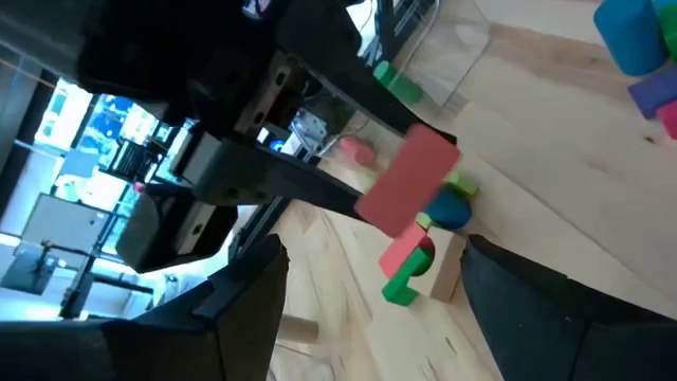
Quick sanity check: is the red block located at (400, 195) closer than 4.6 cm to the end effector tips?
Yes.

